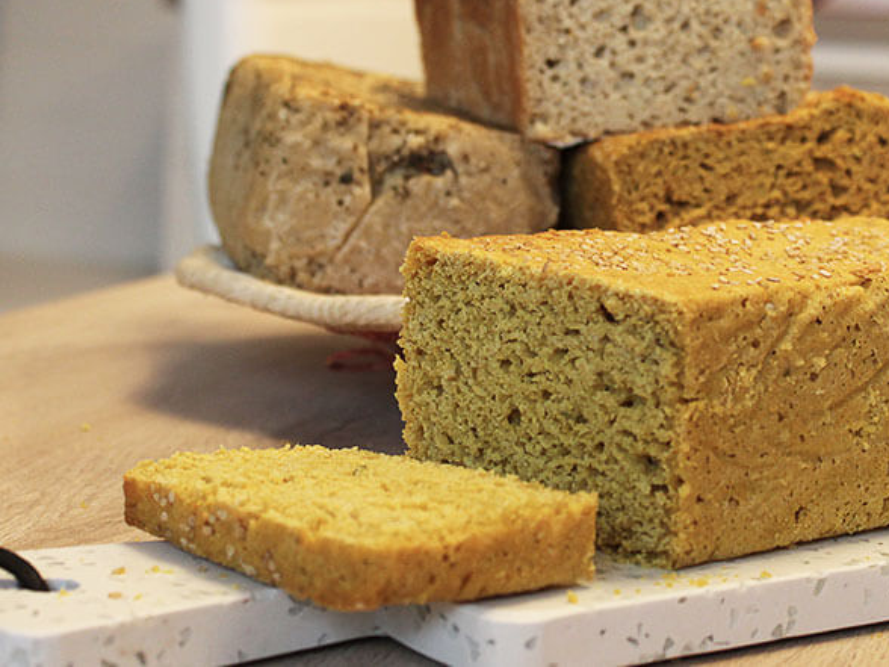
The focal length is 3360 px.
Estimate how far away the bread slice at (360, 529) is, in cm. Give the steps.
Endpoints: (123, 511), (595, 550)
True size ≈ 12.7 cm
Apparent size = √((595 − 123)² + (550 − 511)²) = 474 px
Depth = focal length × true size / apparent size = 3360 × 12.7 / 474 = 90.0 cm
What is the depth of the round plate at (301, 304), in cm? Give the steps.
Endpoints: (177, 263), (402, 322)
True size ≈ 7.3 cm
Apparent size = √((402 − 177)² + (322 − 263)²) = 233 px
Depth = focal length × true size / apparent size = 3360 × 7.3 / 233 = 105.3 cm
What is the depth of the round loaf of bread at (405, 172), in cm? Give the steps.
Endpoints: (210, 150), (557, 220)
True size ≈ 11.4 cm
Apparent size = √((557 − 210)² + (220 − 150)²) = 354 px
Depth = focal length × true size / apparent size = 3360 × 11.4 / 354 = 108.2 cm
